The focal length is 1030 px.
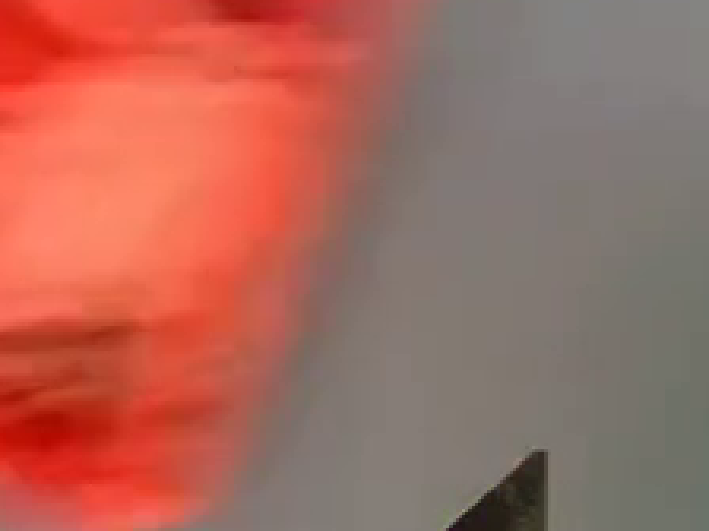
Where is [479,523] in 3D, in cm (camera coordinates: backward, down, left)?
(-8.1, 2.1, -1.0)

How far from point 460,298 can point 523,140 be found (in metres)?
0.049

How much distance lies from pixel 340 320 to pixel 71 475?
7.4 centimetres

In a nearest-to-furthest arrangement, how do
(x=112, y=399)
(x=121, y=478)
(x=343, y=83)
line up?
(x=121, y=478), (x=112, y=399), (x=343, y=83)

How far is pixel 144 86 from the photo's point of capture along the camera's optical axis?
10.40 inches

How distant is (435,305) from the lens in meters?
0.273

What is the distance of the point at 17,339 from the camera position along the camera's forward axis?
0.256 metres

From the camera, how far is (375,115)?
0.949ft

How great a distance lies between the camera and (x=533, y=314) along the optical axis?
10.69 inches

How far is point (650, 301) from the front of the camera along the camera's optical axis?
0.890 ft

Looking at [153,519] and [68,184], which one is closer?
[153,519]

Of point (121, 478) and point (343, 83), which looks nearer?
point (121, 478)

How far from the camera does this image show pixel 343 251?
10.96 inches

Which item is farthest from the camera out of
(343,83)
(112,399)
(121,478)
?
(343,83)

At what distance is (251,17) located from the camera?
26.7 cm

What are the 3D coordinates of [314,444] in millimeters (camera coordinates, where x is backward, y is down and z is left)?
(-264, 45, 9)

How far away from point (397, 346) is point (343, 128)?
0.063 m

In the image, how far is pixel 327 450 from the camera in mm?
264

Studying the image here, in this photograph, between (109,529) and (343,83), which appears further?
(343,83)

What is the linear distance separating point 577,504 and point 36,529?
0.433 ft

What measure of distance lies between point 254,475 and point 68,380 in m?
0.049

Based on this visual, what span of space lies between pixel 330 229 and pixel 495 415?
66 mm

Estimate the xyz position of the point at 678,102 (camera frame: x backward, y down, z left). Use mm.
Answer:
(-288, -47, -94)
